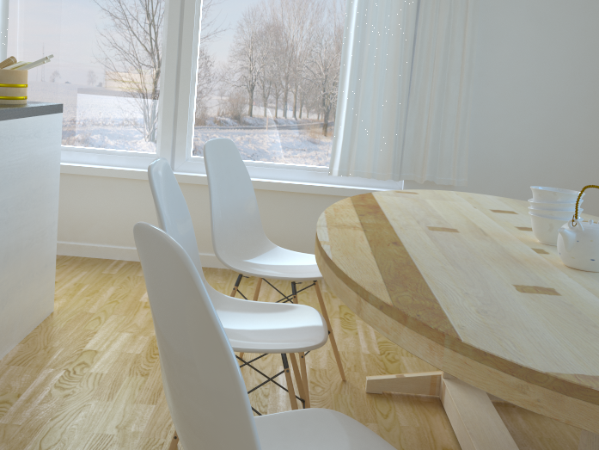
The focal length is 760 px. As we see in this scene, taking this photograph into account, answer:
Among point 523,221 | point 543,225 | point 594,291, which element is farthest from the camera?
point 523,221

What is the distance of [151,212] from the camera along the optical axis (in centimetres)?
447

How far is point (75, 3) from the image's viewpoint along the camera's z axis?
434cm

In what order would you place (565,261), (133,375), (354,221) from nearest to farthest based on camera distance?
(565,261) → (354,221) → (133,375)

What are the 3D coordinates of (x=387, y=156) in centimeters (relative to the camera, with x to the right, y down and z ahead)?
(49, -39, 427)

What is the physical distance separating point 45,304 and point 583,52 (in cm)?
317

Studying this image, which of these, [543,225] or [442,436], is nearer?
[543,225]

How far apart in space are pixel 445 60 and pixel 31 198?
2.37 m

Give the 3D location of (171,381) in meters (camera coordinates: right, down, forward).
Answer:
(-0.20, 0.25, 1.23)

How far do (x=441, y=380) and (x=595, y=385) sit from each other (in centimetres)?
176

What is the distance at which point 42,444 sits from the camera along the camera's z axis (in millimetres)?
2318

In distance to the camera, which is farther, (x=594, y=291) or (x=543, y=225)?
(x=543, y=225)

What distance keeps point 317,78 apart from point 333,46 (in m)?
0.21

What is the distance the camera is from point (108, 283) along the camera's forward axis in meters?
4.02

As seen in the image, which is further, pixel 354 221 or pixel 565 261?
pixel 354 221

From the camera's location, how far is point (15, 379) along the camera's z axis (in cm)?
275

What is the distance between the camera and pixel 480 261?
1.92 meters

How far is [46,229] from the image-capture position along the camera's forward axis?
3.29m

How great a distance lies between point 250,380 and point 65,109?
7.61 ft

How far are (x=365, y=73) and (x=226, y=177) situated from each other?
5.39 feet

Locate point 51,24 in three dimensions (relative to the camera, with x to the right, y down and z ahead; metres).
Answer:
(-1.45, -1.17, 4.36)

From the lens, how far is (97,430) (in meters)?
2.43

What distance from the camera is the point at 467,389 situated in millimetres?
2768
